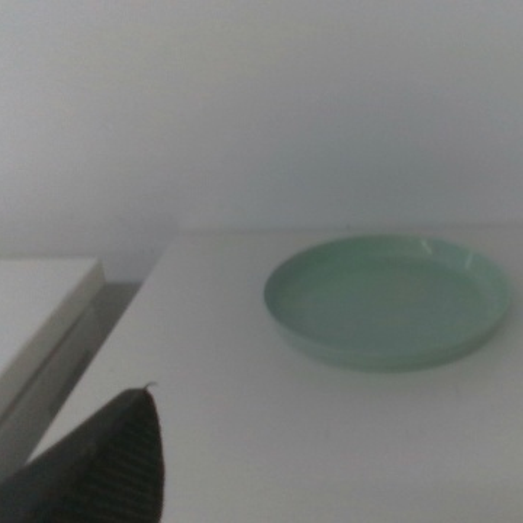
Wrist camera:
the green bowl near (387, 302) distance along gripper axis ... 36.3cm
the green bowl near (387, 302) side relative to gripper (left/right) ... Right
